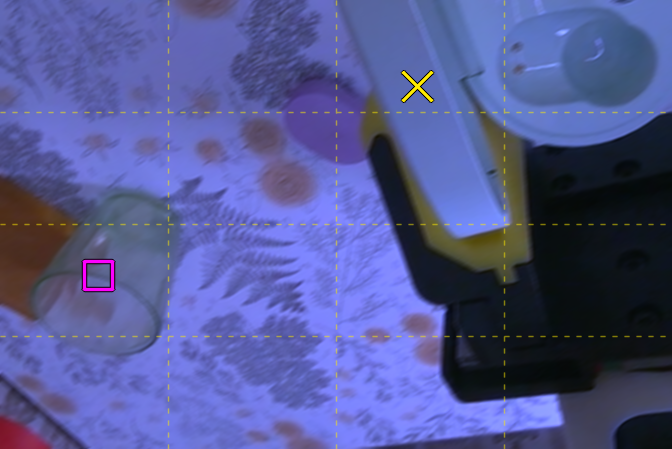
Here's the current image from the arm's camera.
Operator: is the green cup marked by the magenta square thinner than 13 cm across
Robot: yes
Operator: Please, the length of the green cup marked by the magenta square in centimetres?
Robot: about 11.2 cm
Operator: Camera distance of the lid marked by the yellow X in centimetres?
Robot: about 7.5 cm
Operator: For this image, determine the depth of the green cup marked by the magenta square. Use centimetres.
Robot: about 36.8 cm
